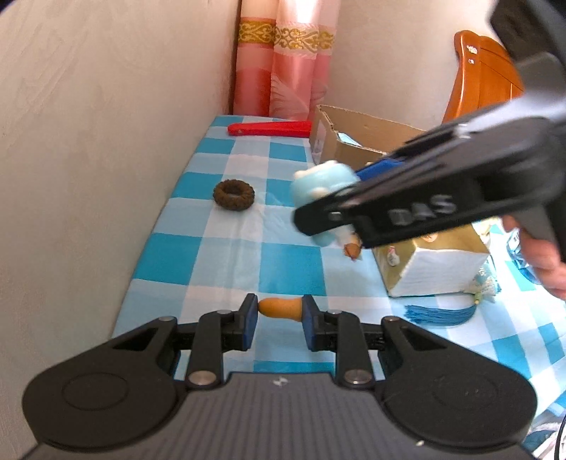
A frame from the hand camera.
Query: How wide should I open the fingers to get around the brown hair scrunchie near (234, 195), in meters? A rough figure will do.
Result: 0.04 meters
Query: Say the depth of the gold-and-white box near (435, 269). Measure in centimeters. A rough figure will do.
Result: 19 centimeters
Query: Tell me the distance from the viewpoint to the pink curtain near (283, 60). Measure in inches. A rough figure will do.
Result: 19 inches
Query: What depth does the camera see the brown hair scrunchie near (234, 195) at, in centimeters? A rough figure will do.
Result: 29 centimeters
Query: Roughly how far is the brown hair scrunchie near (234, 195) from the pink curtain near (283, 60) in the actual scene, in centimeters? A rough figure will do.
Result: 39 centimeters
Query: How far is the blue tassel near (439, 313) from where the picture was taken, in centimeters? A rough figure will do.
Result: 20 centimeters
